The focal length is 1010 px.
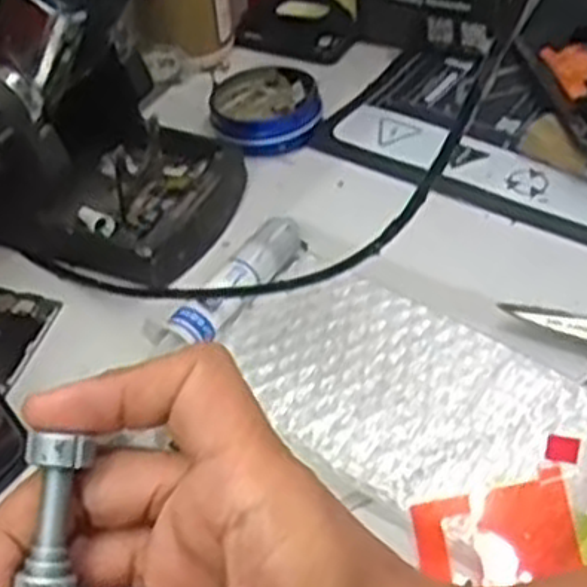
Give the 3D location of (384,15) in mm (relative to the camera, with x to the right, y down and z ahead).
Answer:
(58, -175, 648)

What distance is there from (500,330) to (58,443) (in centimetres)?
25.2

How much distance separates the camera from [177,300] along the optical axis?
17.96 inches

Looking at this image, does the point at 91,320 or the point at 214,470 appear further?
the point at 91,320

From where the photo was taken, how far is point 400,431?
1.310ft

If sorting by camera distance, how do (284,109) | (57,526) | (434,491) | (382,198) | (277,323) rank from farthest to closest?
(284,109) → (382,198) → (277,323) → (434,491) → (57,526)

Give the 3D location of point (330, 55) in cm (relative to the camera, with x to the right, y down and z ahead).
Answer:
(2.4, -15.0, 65.2)

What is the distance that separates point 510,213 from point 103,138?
21.7 cm

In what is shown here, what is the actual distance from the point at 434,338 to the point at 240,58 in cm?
29.9

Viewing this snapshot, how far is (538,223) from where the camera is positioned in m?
0.516

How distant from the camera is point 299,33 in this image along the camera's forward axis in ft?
2.177

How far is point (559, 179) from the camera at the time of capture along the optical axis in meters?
0.537

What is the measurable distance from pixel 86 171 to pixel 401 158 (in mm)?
169

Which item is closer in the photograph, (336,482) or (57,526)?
(57,526)

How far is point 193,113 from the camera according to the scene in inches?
24.79

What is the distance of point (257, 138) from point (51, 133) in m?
0.131

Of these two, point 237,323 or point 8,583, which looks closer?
point 8,583

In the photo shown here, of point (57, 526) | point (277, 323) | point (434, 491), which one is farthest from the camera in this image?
point (277, 323)

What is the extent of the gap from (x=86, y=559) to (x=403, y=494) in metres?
0.142

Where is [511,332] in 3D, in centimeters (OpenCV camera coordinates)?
(10.0, 1.8, 45.9)

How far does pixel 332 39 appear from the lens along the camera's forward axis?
2.138 ft

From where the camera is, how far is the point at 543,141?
0.549 metres

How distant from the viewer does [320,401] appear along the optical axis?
0.412 meters
